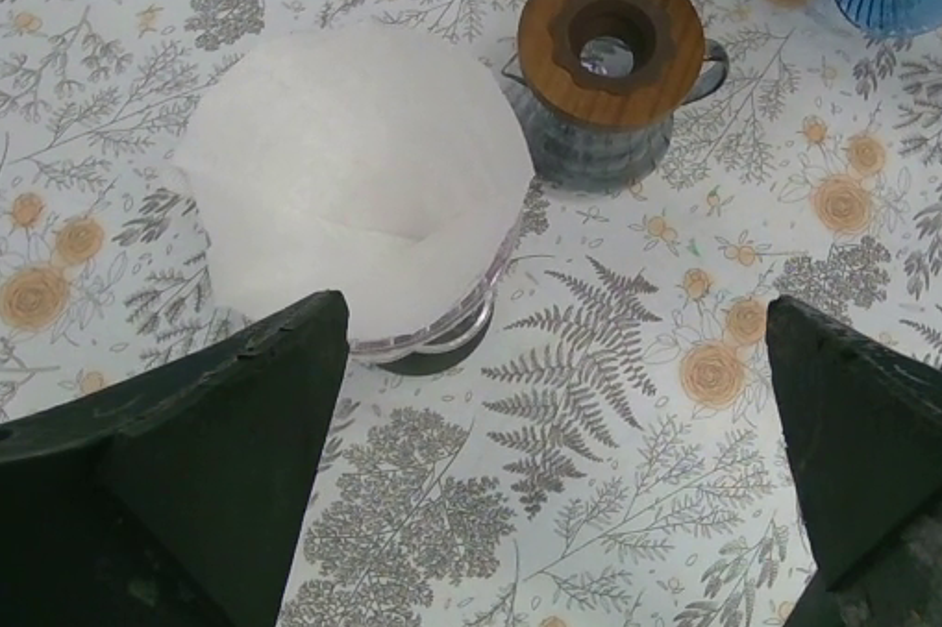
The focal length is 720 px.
<question>narrower than 6.4 centimeters, the white paper filter located at (356, 158)? (Y/N)</question>
<answer>N.</answer>
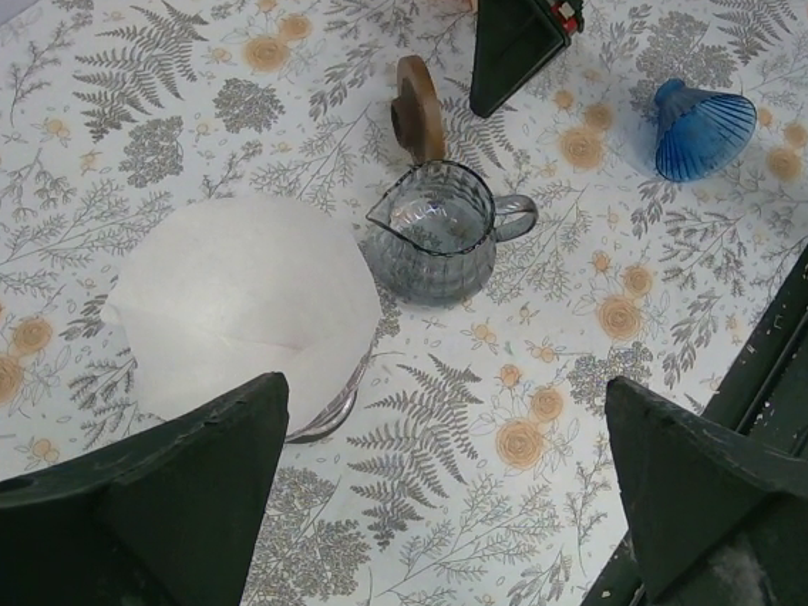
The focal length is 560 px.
<question>narrower than 7 centimeters, the blue cone located at (706, 127)? (Y/N)</question>
<answer>N.</answer>
